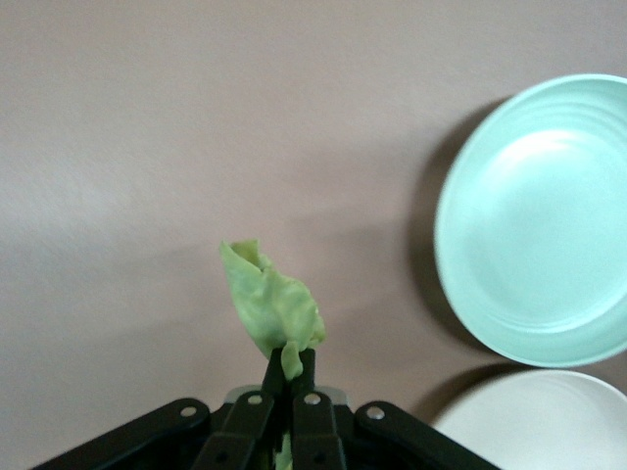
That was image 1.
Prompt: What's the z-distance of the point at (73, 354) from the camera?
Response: 25.8cm.

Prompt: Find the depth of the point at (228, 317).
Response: 26.6cm.

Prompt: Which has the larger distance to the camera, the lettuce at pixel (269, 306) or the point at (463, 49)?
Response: The point at (463, 49).

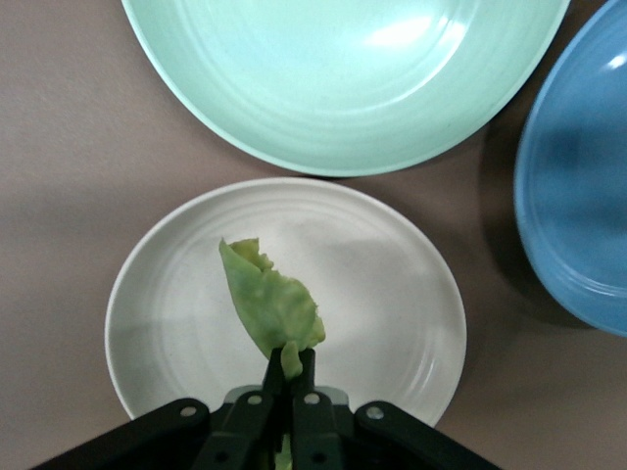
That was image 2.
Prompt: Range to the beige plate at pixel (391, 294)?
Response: 21.6cm.

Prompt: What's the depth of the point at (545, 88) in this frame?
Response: 16.5cm.

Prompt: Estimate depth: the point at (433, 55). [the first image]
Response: 25.1cm.

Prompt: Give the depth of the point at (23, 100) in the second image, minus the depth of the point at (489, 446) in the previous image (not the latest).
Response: -10.5cm.

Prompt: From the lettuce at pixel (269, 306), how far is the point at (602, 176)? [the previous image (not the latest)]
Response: 26.7cm.

